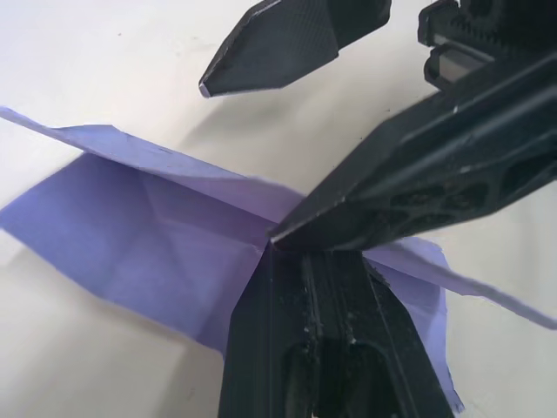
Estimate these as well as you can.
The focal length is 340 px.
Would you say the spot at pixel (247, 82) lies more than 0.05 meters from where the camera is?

yes

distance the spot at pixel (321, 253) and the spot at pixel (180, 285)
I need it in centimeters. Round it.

5 centimeters

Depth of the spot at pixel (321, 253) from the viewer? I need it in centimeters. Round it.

7 centimeters

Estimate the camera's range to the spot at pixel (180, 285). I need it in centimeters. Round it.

10 centimeters

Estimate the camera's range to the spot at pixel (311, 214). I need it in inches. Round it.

3 inches

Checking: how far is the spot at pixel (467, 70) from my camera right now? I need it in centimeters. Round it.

10 centimeters

